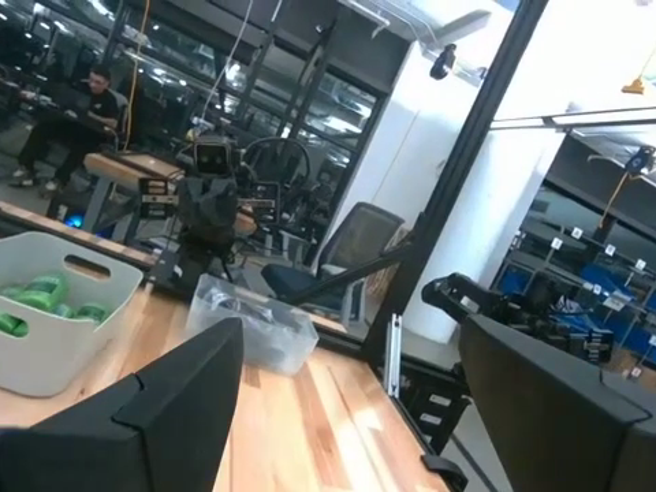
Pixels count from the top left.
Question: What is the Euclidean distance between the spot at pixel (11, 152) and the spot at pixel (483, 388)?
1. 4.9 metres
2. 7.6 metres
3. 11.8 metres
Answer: 1. 4.9 metres

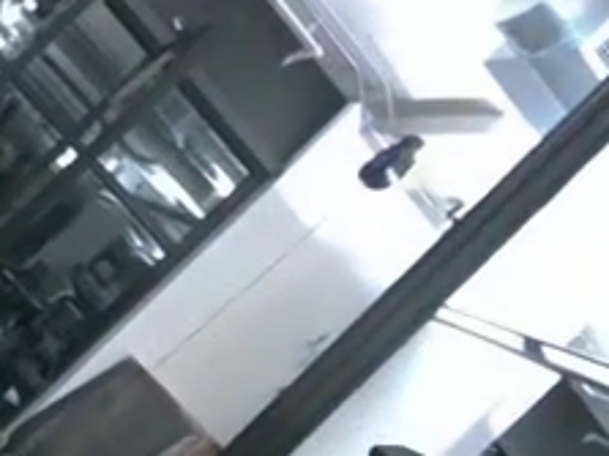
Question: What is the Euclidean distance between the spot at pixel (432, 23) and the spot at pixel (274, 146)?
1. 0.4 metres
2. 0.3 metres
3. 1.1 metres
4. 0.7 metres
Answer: 3. 1.1 metres

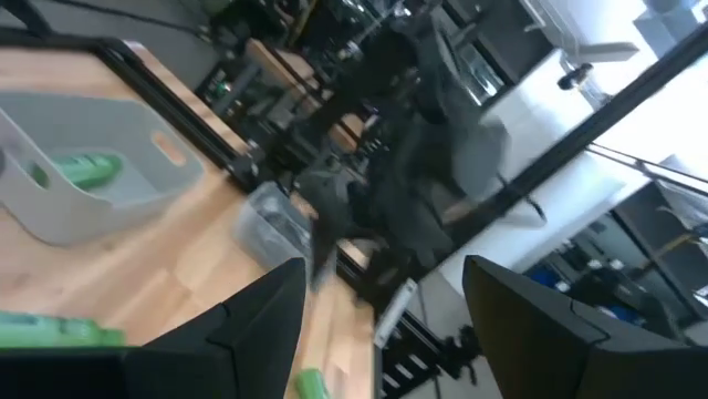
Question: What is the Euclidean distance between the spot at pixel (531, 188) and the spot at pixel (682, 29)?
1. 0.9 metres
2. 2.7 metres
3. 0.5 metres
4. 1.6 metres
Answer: 2. 2.7 metres

